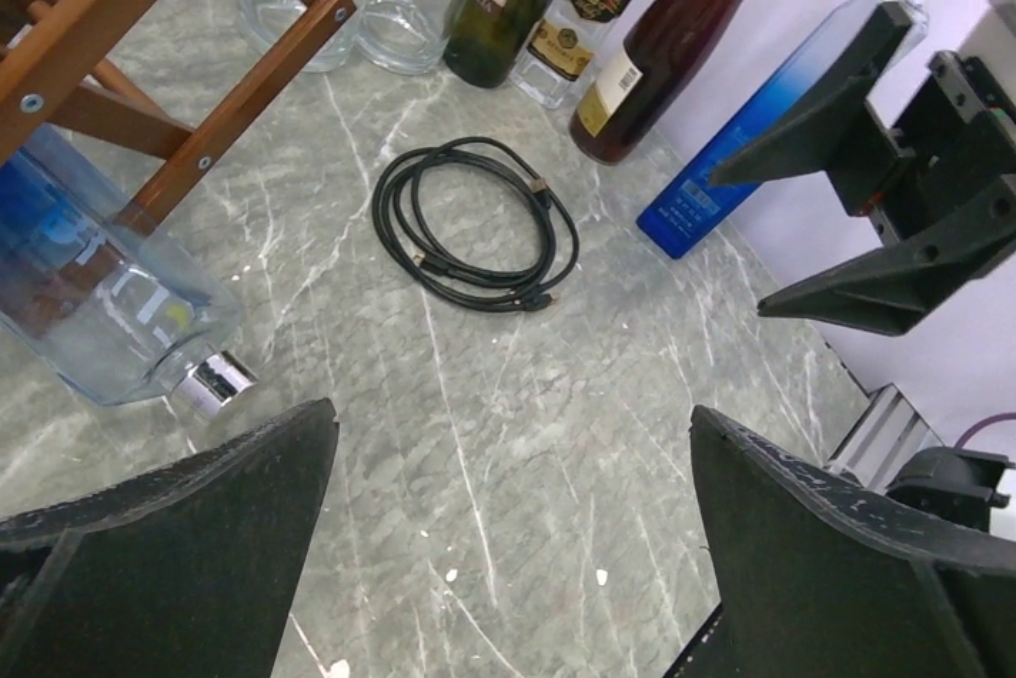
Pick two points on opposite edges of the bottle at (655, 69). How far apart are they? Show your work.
Actual span ~ 6.9 cm
Endpoints: (623, 44), (682, 90)
Span in pixels = sqrt((682 - 623)**2 + (90 - 44)**2) = 75 px
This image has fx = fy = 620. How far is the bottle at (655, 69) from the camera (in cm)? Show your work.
Depth = focal length * actual span / span in pixels = 620 * 6.9 / 75 = 57.0 cm
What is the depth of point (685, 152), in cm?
75.0
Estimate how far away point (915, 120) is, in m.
0.318
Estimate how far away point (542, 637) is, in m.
0.371
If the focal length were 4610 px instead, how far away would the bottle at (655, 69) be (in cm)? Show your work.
Depth = focal length * actual span / span in pixels = 4610 * 6.9 / 75 = 424.1 cm
